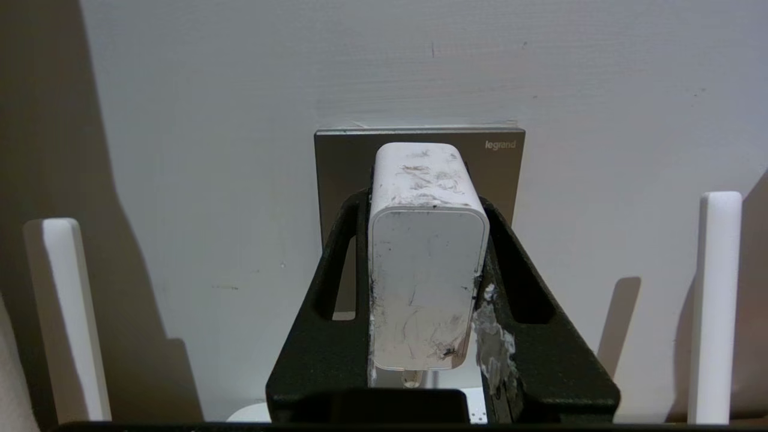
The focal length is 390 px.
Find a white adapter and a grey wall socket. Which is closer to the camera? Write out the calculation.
White adapter: at (426, 270), depth ~ 10.2 cm
Grey wall socket: at (339, 174), depth ~ 17.0 cm
Compare the depths: 10.2 < 17.0
Answer: white adapter
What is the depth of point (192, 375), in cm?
22.9
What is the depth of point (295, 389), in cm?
6.8
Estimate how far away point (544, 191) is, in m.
0.186
